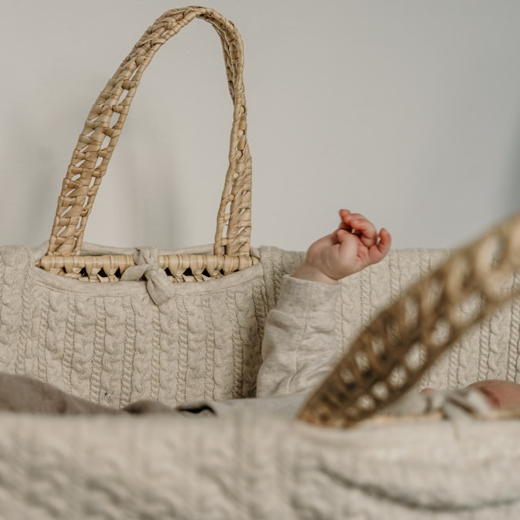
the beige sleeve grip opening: 6.7cm
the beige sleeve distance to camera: 97.6cm
